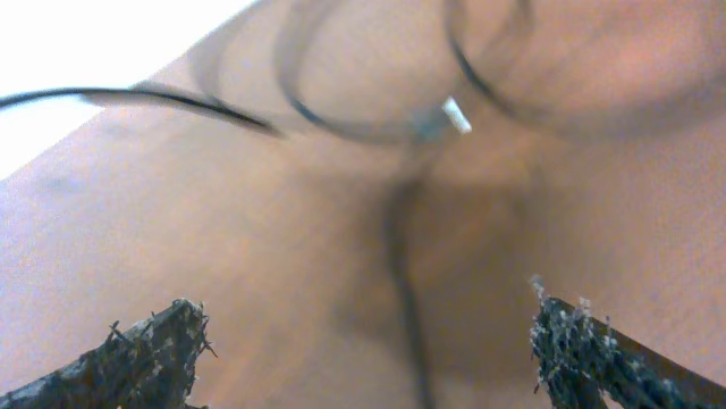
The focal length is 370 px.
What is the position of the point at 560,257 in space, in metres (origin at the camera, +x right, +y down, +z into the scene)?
(0.098, 0.026, 0.177)

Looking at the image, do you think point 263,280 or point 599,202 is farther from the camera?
point 263,280

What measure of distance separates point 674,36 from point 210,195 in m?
0.315

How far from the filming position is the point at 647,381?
0.202 ft

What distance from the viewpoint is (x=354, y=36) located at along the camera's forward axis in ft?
1.010

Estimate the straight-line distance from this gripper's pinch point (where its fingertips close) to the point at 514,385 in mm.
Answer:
104

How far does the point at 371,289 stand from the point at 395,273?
0.051ft

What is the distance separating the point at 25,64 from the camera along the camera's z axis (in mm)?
326

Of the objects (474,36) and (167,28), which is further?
(167,28)

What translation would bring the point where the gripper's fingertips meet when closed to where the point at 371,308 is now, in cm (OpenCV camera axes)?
(0.7, 2.1, 10.1)

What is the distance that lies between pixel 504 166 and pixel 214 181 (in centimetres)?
20.6

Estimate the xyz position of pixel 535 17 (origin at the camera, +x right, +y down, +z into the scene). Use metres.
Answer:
(0.122, -0.128, 0.253)

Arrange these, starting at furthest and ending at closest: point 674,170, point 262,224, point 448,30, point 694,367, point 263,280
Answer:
1. point 448,30
2. point 262,224
3. point 263,280
4. point 674,170
5. point 694,367

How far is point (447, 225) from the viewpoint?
20.4cm

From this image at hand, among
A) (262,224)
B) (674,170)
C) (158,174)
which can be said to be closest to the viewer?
(674,170)

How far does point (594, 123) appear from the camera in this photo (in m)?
0.203

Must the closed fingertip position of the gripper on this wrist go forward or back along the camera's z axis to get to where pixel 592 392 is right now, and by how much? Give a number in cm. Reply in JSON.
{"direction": "back", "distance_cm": 1.9}

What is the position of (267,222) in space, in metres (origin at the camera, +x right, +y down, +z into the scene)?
(-0.062, 0.013, 0.246)

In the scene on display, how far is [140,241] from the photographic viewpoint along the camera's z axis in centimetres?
27.7

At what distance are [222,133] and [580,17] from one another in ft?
0.901

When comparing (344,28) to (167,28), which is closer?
(344,28)

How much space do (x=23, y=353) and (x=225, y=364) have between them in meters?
0.175

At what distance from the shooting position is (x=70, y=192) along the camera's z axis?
337mm

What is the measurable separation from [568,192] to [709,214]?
57mm

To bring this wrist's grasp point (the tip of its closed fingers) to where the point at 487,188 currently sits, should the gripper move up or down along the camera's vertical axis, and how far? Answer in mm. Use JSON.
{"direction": "up", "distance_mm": 43}

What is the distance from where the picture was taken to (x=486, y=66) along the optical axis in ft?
0.810

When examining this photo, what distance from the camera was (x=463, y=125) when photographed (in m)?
0.231
